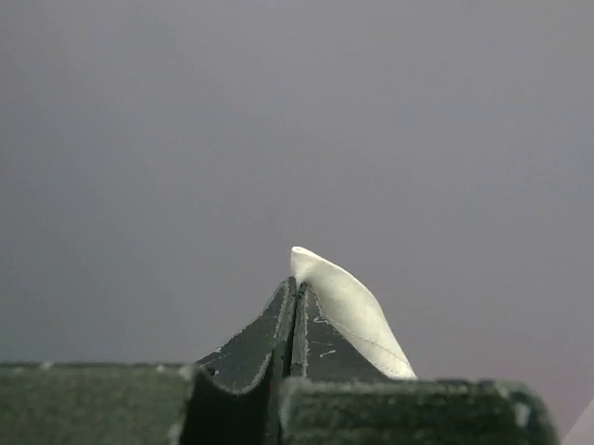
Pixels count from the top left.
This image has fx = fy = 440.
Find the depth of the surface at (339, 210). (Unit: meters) about 0.645m
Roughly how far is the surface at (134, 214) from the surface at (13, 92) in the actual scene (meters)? about 0.196m
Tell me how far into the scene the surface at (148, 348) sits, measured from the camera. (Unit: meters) about 0.683m
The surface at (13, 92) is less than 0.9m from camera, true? yes
